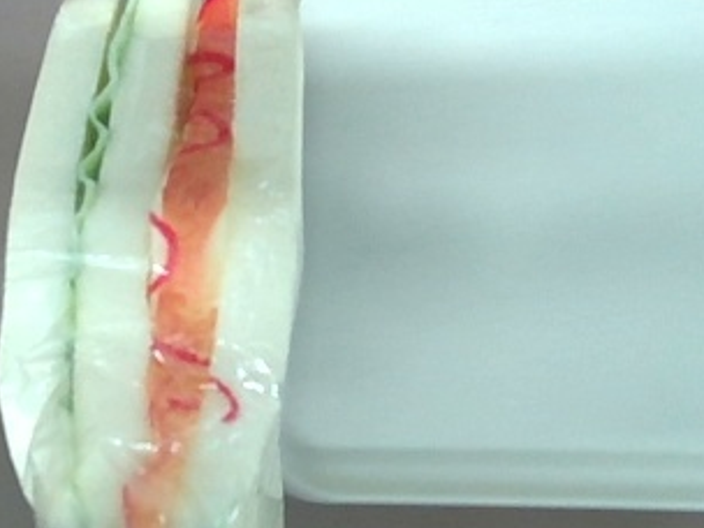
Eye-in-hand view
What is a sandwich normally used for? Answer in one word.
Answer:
Eating
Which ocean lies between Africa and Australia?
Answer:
The Indian Ocean lies between Africa and Australia.
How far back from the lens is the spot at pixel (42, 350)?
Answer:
12.5 cm
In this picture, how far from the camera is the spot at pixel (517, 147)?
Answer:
32.9 cm
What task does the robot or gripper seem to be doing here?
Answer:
It seems to be handling a wrapped sandwich, perhaps picking it up from the tray or placing it there.
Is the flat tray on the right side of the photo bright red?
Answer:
No, the tray is a pale, whitish colour.
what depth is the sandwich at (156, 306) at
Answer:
12.8 cm
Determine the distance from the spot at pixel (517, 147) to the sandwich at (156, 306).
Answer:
22.3 cm
